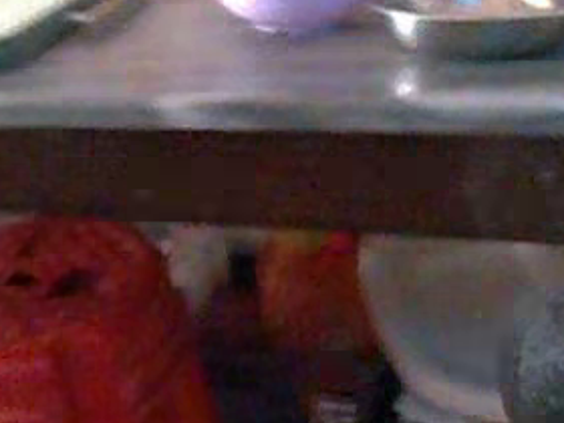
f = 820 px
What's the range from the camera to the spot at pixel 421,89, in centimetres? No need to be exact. 48 centimetres
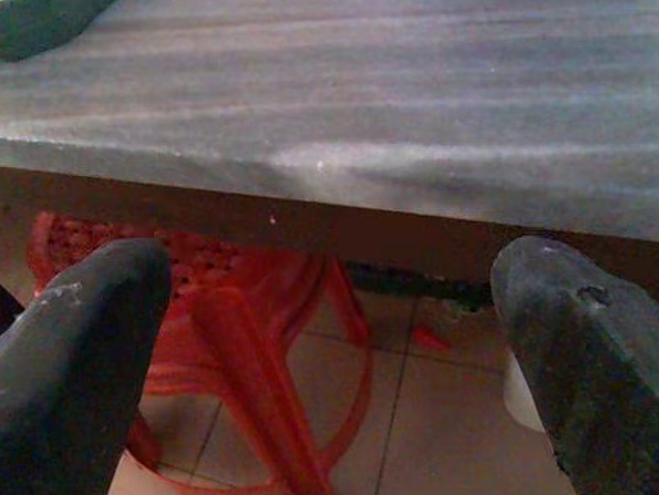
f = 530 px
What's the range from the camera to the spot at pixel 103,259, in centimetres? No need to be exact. 8 centimetres
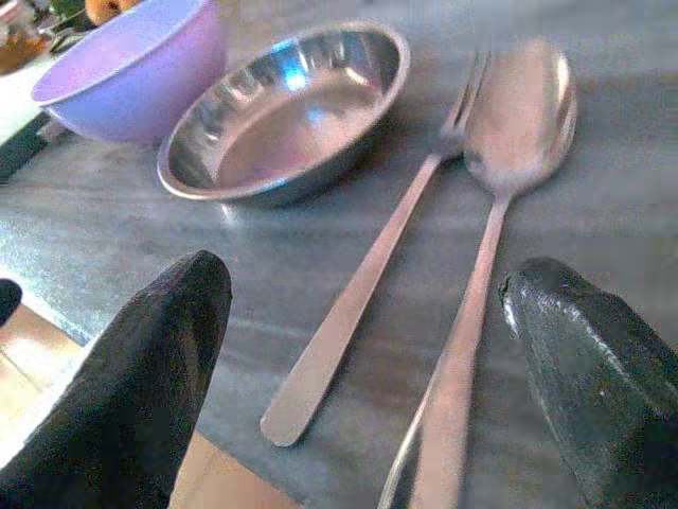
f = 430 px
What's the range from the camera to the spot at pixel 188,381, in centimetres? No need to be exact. 7 centimetres
